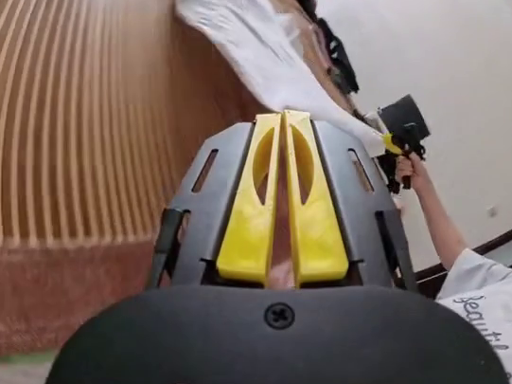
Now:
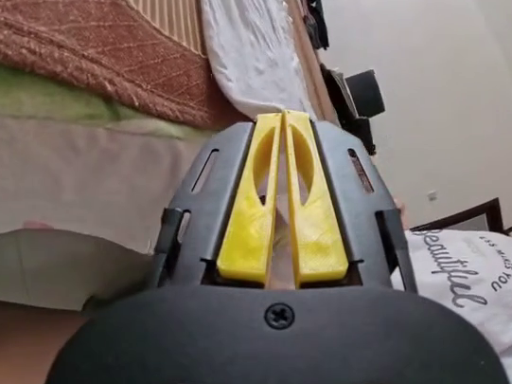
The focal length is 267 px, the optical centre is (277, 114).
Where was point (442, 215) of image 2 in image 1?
[504, 230]
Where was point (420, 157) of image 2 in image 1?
[475, 174]
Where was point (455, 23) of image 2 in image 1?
[483, 26]
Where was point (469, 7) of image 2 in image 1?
[494, 5]
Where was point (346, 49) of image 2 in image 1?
[381, 77]
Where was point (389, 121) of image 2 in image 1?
[437, 143]
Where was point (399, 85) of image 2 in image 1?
[441, 103]
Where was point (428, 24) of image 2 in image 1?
[456, 33]
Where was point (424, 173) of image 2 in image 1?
[481, 190]
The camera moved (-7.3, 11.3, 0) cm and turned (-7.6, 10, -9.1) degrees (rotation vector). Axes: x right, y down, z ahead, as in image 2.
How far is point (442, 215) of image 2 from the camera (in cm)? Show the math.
In image 1: (504, 230)
Lens distortion: too large to triangulate
Estimated depth ≈ 301.7 cm
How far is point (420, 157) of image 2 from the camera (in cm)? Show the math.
In image 1: (475, 174)
Lens distortion: too large to triangulate
Estimated depth ≈ 320.8 cm
